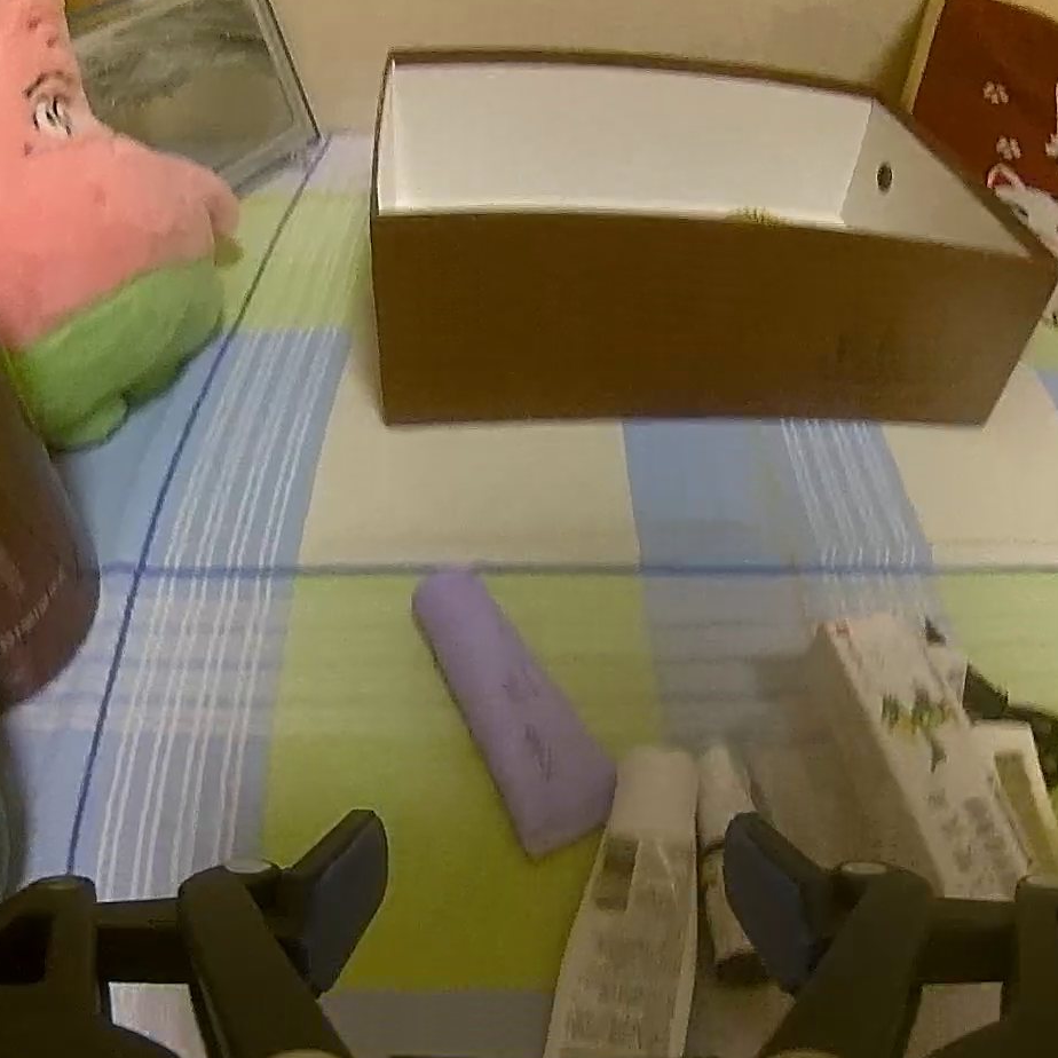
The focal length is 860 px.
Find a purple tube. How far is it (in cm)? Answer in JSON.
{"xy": [555, 781], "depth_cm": 29.7}
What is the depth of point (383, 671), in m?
0.330
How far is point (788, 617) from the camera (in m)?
0.364
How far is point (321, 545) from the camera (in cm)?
36.4
